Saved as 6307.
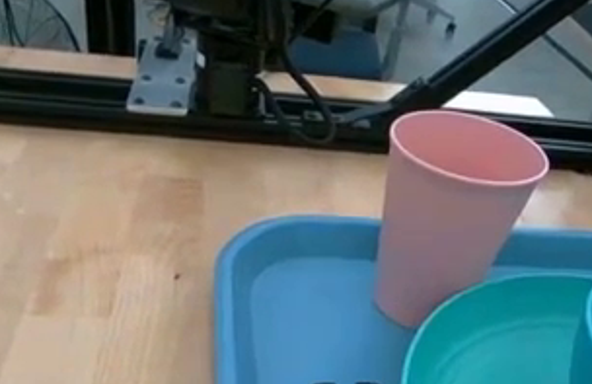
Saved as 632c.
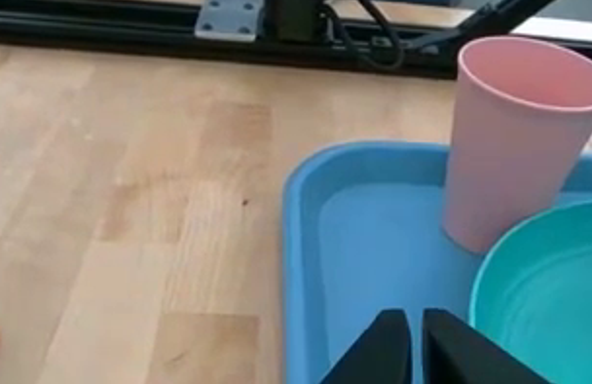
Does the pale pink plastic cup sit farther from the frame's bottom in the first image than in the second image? No
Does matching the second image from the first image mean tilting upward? No
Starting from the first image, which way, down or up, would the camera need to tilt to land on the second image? Down
